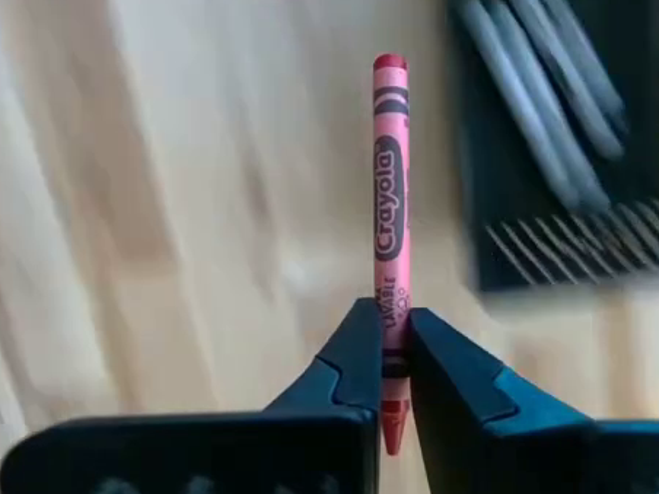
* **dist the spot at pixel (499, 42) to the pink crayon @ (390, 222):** 108 millimetres
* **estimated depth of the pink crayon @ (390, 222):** 108 millimetres
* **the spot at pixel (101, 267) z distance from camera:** 207 millimetres
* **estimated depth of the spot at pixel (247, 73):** 188 millimetres
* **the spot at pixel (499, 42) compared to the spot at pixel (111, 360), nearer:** the spot at pixel (499, 42)
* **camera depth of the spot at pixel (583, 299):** 200 millimetres
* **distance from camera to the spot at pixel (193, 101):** 191 millimetres
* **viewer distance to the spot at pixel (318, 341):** 209 millimetres
